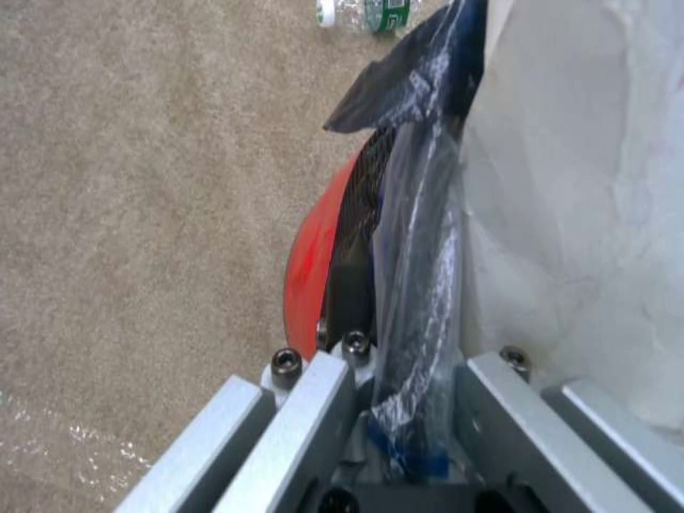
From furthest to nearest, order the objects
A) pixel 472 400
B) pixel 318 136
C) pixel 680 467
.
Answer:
pixel 318 136 → pixel 472 400 → pixel 680 467

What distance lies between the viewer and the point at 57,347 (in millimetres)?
344

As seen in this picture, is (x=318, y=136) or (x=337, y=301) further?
(x=318, y=136)

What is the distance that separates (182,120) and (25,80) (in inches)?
6.89

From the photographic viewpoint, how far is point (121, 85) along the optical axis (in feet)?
1.449

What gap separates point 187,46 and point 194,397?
35.8 cm

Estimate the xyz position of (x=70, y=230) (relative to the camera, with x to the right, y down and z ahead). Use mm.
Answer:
(-293, -19, 377)

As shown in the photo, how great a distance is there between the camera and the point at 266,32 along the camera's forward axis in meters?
0.537

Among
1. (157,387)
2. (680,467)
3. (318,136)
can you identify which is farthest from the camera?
(318,136)

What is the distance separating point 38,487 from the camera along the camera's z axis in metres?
0.311

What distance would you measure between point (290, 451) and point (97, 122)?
1.556 feet

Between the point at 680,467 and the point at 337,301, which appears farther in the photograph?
the point at 337,301

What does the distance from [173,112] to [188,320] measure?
210mm

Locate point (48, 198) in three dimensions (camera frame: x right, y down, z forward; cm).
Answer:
(-31.8, -4.6, 38.0)

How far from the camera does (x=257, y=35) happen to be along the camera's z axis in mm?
530

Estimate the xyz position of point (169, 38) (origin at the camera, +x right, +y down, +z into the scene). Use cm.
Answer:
(-23.6, -22.5, 48.3)

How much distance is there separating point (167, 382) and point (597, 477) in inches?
15.04

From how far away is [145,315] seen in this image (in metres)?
0.374

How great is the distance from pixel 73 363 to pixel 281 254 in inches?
8.95

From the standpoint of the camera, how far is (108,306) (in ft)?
1.204

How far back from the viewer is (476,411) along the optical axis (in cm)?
9.0

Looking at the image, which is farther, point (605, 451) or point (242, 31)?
point (242, 31)

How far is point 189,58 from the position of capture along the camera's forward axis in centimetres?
48.2
